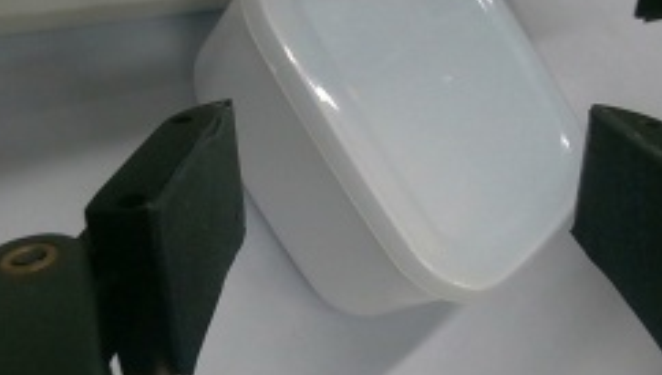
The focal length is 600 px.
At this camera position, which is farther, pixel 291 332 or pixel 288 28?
pixel 291 332

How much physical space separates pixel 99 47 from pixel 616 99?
329 millimetres

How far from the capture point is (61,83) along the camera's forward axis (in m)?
0.190

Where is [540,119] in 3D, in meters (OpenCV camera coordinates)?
(0.076, -0.025, 0.210)

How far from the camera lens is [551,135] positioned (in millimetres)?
210

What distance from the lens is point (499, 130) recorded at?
0.195 metres

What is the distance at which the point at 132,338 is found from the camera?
82mm

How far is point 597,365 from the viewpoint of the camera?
0.927 ft

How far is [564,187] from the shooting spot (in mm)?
203

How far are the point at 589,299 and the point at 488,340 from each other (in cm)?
8.1

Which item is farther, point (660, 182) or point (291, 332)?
point (291, 332)

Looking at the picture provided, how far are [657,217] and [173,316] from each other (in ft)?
0.229

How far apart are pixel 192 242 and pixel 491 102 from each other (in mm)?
138

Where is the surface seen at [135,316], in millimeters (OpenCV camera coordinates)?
(-25, 17, 80)

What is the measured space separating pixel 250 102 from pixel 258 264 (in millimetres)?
56

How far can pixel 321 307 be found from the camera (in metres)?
0.213

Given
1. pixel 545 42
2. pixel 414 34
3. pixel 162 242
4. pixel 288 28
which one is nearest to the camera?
pixel 162 242

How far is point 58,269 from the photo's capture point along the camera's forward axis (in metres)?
0.072

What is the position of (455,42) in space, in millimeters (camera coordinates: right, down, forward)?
(43, -50, 199)

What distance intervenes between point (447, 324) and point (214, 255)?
164 mm

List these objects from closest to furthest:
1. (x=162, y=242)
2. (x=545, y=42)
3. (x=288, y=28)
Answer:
(x=162, y=242)
(x=288, y=28)
(x=545, y=42)

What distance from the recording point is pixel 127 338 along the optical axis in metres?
0.082

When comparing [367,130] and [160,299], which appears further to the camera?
[367,130]
